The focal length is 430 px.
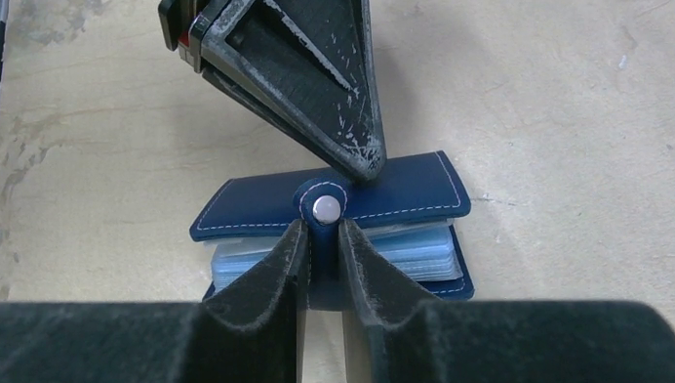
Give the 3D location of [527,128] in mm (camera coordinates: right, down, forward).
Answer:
(97, -32, 218)

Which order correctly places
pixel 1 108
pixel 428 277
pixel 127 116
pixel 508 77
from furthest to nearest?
pixel 1 108
pixel 127 116
pixel 508 77
pixel 428 277

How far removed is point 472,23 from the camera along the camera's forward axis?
0.251 metres

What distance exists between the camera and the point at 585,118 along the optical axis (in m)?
0.215

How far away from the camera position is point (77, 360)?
31 millimetres

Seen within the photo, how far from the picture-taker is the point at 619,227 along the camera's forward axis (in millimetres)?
191

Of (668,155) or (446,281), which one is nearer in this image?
(446,281)

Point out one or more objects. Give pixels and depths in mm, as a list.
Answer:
- top cover (412, 181): 176 mm

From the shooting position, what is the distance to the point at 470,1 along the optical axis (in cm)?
25.9

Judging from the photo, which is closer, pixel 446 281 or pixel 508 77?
pixel 446 281

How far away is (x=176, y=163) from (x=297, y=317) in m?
0.178

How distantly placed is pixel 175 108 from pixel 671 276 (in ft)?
0.883

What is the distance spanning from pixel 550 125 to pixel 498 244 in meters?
0.071

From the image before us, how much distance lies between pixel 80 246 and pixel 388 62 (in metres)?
0.204

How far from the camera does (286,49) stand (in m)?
0.146

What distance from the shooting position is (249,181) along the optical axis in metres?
0.197

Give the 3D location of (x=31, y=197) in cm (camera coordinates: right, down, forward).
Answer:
(-18.6, 0.4, 25.0)

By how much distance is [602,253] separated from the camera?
18.8 cm
